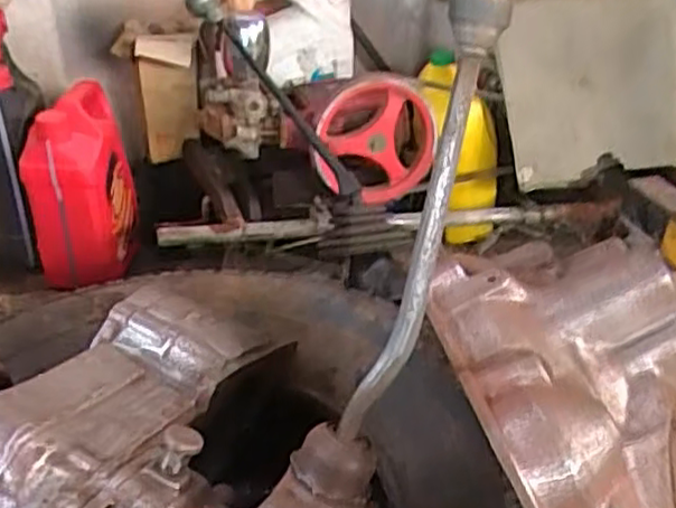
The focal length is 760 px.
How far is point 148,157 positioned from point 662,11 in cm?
89.8

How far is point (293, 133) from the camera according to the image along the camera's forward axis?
1.123 m

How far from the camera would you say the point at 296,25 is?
1273mm

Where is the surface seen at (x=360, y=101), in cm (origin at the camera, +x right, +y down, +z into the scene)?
(3.4, -22.5, 112.8)

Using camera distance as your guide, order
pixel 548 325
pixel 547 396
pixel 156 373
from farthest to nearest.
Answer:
pixel 156 373 → pixel 548 325 → pixel 547 396

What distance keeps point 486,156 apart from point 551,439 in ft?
2.736

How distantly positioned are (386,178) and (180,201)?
37.1 cm

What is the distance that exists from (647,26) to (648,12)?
0.072ft

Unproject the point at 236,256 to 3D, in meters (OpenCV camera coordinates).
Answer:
(-0.163, 0.005, 1.236)

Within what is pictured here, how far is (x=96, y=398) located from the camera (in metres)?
0.607

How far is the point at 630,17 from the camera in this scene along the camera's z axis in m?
1.242

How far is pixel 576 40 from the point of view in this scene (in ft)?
3.941

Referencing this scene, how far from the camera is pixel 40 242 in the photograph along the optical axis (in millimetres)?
1211

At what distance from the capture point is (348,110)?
3.731 feet

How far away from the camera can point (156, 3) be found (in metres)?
1.347

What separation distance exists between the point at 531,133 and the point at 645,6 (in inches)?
12.14

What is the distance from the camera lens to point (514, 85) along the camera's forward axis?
1.150m

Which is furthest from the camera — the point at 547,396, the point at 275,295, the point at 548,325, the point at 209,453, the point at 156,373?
the point at 275,295

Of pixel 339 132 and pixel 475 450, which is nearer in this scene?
pixel 475 450

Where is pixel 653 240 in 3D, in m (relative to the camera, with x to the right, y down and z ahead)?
(0.493, -0.022, 1.188)

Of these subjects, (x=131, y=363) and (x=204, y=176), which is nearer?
(x=131, y=363)

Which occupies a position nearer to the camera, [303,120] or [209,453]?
[209,453]

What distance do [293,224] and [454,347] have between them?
58.7 centimetres
